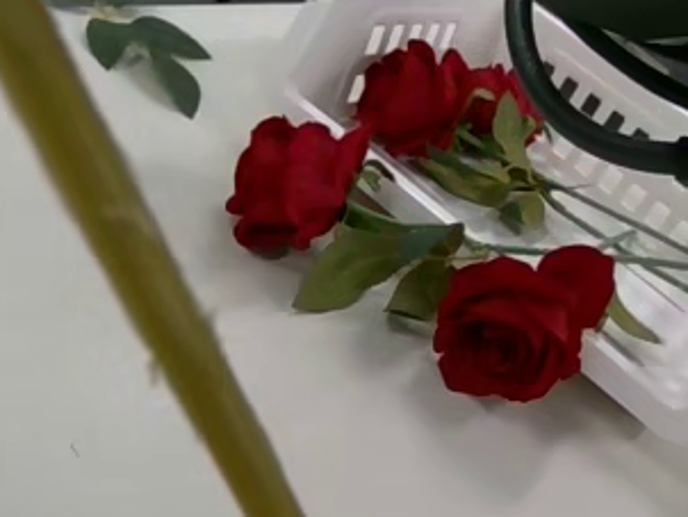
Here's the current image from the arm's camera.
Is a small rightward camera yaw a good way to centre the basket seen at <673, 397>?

Yes

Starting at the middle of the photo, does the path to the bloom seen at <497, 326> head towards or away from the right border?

Towards

